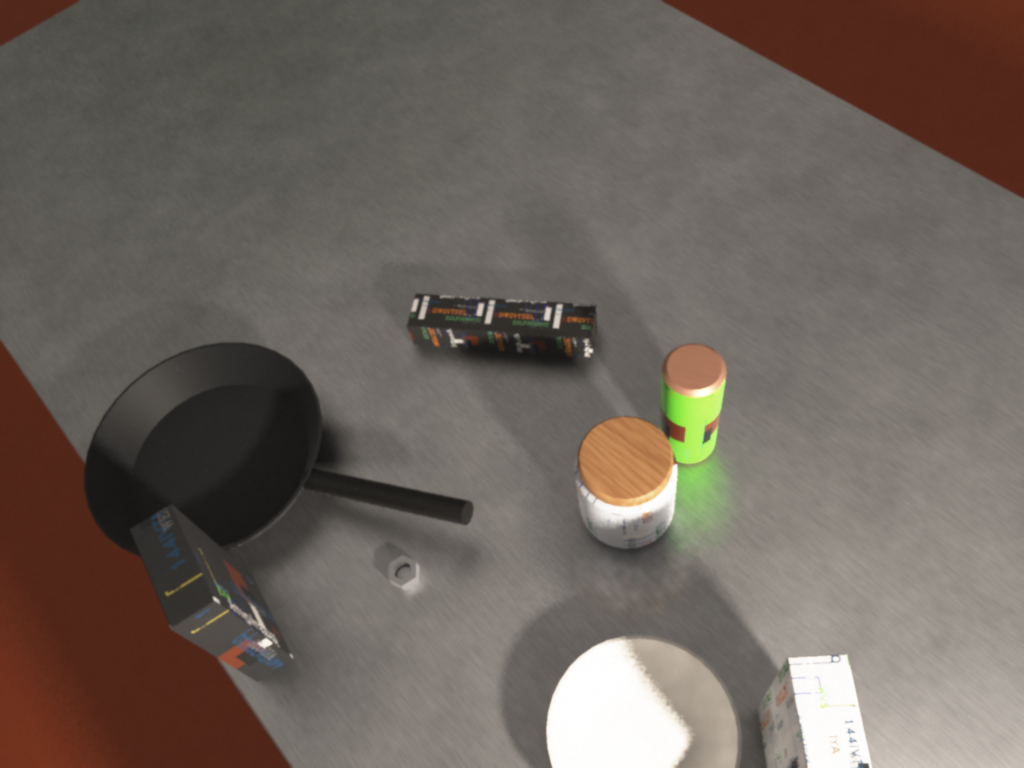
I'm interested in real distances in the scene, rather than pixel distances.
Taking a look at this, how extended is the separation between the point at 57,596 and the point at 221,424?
1.007 metres

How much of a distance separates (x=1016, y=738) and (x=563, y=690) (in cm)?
35.3

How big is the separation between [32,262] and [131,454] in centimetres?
34.4

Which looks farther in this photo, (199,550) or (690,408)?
(690,408)

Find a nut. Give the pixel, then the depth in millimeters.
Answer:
[398,566], 813 millimeters

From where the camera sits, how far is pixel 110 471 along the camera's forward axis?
885 millimetres

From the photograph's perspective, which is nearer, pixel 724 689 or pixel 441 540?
pixel 724 689

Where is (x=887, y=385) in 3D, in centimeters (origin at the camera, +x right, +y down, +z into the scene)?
(36.4, 0.1, 85.5)

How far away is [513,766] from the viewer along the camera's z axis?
2.361ft

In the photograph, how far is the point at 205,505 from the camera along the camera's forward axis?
34.44 inches

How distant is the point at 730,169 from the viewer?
1.022 meters

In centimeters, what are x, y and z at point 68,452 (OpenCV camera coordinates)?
(-92.8, 14.3, 184.2)

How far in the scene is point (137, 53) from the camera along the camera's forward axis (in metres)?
1.275

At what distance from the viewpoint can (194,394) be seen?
3.100 feet

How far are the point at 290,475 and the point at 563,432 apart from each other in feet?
0.905

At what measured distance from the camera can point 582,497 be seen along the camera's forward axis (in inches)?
29.74

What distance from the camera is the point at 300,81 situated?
1.198 meters

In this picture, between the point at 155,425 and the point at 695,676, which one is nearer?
the point at 695,676
